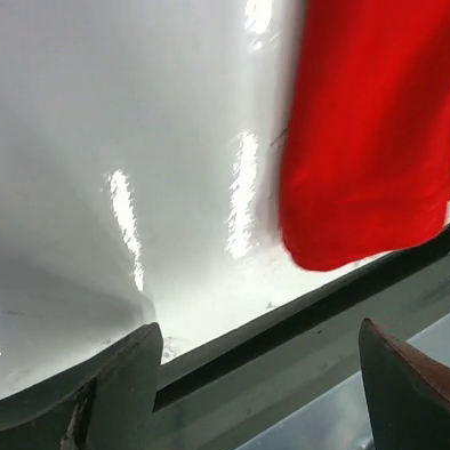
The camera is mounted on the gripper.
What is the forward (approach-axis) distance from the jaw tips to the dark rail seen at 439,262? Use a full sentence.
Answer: For the fingertips to be even with the dark rail seen at 439,262, the arm must advance 12 cm.
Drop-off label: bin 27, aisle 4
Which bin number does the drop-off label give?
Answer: Bin 27
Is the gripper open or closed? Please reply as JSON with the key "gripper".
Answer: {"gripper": "open"}
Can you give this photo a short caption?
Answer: Red item on a glossy white surface
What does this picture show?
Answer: A close-up from a gripper's camera shows a bright red item on a shiny white surface, with a grey-green rail running along the edge and two dark gripper fingers at the bottom.
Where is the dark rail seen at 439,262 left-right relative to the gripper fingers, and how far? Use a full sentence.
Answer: The left-right offset of the dark rail seen at 439,262 with respect to the end effector is 12 cm right.
